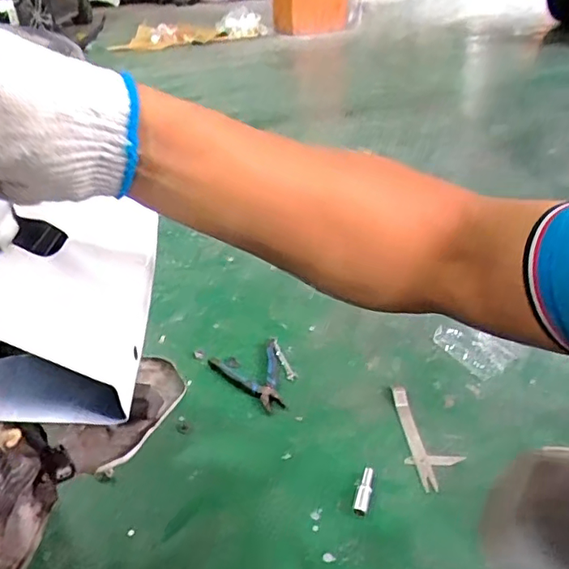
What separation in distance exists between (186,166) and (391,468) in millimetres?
717

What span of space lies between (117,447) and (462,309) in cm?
40.6

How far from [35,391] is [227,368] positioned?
765 millimetres

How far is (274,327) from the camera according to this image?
119.5 centimetres

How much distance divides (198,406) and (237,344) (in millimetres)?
189

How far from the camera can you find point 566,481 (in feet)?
1.098

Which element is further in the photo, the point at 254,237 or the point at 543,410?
the point at 543,410

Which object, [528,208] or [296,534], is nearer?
[528,208]

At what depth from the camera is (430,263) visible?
0.324m

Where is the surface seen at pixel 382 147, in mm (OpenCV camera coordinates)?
(431, -597, 2366)

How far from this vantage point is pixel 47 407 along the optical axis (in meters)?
0.298

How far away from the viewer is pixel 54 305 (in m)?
0.307

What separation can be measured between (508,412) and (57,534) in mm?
735

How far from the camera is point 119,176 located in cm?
26.5

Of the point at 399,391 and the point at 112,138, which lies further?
the point at 399,391

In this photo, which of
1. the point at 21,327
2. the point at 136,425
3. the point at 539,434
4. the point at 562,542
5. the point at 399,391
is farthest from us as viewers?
the point at 399,391

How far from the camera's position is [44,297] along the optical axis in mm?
309

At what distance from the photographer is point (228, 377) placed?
1.046m

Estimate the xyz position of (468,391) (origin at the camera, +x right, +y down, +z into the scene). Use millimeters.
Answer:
(334, 194, 985)

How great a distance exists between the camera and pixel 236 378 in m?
1.042

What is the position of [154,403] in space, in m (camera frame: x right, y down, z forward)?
(-0.141, 0.129, 0.588)

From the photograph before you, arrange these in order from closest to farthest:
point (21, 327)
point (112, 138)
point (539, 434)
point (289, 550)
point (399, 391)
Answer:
point (112, 138)
point (21, 327)
point (289, 550)
point (539, 434)
point (399, 391)

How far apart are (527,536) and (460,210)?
0.195 metres
